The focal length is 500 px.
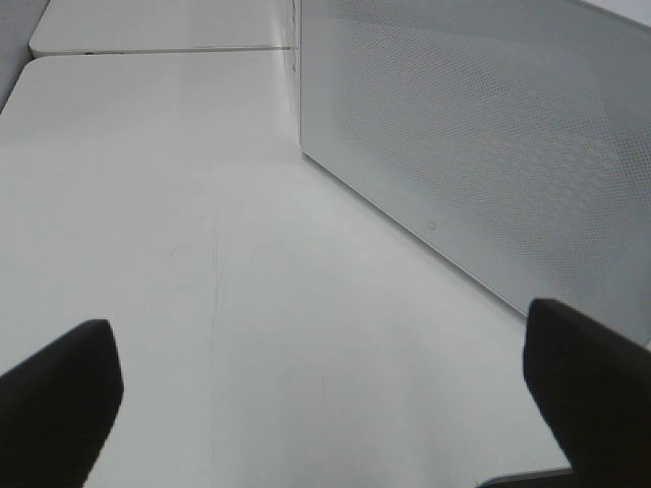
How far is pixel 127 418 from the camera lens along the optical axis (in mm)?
364

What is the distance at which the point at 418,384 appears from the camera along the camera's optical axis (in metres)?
0.387

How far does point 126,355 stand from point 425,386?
0.234m

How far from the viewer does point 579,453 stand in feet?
0.334

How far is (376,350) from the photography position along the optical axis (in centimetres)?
40.5

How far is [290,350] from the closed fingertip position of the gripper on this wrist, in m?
0.292

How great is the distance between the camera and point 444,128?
0.379m

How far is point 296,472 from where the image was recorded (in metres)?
0.343

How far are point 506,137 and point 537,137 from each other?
0.022 metres

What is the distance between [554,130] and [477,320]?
0.181 meters

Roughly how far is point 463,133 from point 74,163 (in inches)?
16.02

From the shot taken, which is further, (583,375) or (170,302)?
(170,302)

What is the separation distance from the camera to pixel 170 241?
474 mm

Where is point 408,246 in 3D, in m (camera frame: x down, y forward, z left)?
(0.024, 0.478, -0.081)

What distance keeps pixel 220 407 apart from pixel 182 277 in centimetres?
12.6

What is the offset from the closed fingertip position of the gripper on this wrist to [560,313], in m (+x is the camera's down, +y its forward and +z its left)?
(-0.012, -0.012, -0.051)

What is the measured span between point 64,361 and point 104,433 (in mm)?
26

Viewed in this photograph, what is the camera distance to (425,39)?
0.351 meters

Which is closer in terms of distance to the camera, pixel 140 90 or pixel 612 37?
pixel 612 37

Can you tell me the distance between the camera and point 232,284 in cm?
44.4

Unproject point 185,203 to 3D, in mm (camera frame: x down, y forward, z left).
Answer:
(-18, 506, 139)

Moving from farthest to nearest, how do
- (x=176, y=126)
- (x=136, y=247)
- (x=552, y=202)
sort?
(x=176, y=126)
(x=136, y=247)
(x=552, y=202)

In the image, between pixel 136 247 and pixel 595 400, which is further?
pixel 136 247

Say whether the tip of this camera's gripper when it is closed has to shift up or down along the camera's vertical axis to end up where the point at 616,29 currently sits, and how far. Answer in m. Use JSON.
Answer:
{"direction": "up", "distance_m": 0.130}

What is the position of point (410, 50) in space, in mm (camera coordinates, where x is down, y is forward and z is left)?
(-124, 366, -63)

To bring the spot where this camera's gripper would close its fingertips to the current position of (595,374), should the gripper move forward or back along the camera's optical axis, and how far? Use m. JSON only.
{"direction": "back", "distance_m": 0.026}

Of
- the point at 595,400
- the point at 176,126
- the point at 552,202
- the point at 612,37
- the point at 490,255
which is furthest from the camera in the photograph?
the point at 176,126
